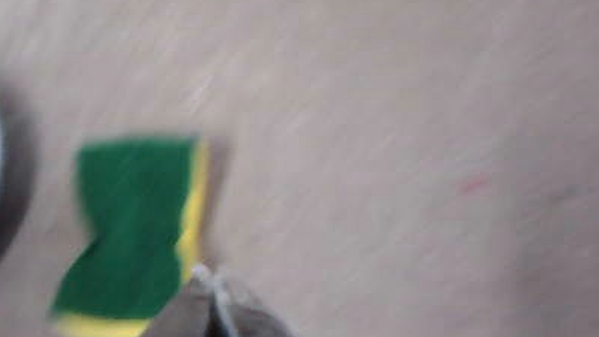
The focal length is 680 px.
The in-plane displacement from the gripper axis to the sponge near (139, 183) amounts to 3.7 centimeters left and 6.2 centimeters down.
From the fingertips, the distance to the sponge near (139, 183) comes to 21.0 centimeters.
